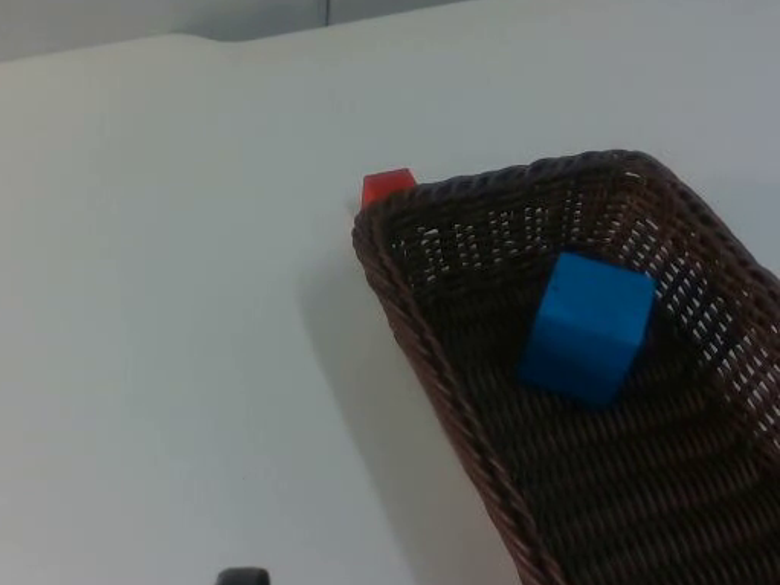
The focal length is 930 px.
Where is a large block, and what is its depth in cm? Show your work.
Pixel: (585, 329)
Edges: (566, 396), (612, 265)
Apparent size = √((612 - 566)² + (396 - 265)²) = 139 px
Physical size ≈ 7.0 cm
Depth = focal length × physical size / apparent size = 930 × 7.0 / 139 = 46.8 cm
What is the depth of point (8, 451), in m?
0.480
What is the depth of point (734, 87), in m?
0.705
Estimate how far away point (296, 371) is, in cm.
51.7
